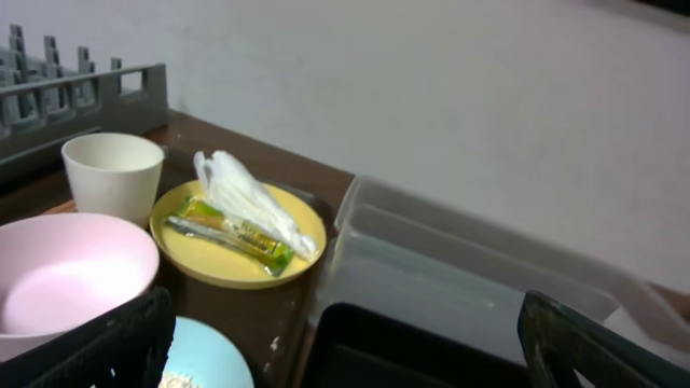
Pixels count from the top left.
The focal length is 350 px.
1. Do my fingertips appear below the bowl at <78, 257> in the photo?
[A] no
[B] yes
B
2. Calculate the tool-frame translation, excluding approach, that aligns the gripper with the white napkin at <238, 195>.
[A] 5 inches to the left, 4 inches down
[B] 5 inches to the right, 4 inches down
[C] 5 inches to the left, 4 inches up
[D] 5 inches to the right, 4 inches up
A
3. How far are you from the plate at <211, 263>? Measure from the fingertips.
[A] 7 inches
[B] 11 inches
B
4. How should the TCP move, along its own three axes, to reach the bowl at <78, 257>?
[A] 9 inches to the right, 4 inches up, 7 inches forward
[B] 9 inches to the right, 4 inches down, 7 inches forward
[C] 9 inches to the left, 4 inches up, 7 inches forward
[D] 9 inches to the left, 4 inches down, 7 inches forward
D
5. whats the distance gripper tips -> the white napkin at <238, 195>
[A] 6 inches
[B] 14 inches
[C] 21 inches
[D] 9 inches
B
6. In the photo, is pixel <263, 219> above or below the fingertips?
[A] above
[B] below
A
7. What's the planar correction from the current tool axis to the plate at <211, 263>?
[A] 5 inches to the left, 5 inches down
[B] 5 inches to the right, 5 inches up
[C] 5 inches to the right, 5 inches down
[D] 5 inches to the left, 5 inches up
A
